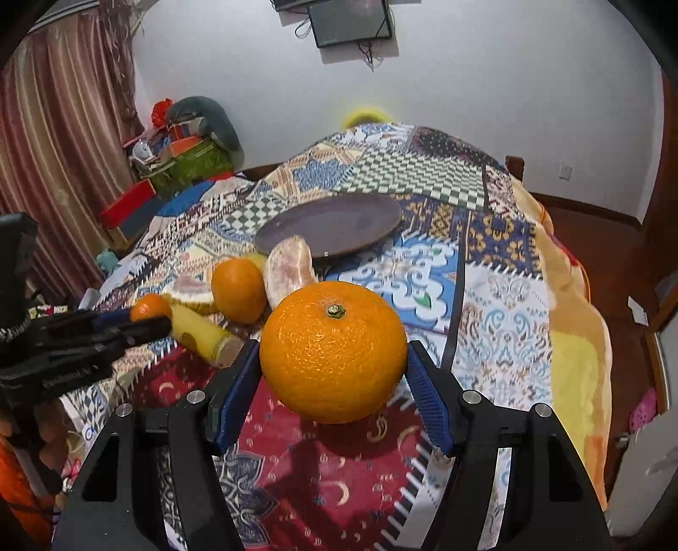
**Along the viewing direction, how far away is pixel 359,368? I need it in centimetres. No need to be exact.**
roughly 9 centimetres

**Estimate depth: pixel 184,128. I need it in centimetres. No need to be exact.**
roughly 131 centimetres

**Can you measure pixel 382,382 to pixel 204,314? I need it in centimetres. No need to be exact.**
roughly 23 centimetres

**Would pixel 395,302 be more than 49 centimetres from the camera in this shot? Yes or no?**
no

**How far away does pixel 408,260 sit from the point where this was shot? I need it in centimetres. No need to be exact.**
roughly 26 centimetres

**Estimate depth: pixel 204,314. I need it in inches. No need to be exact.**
roughly 10 inches

